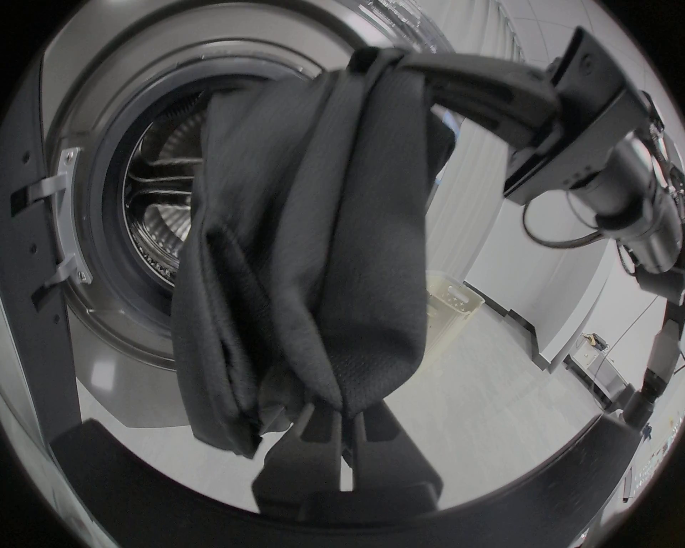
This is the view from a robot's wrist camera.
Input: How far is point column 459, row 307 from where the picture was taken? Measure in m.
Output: Around 0.779 m
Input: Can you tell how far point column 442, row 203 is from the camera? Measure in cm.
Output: Around 103.3 cm
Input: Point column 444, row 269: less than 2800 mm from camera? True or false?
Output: True
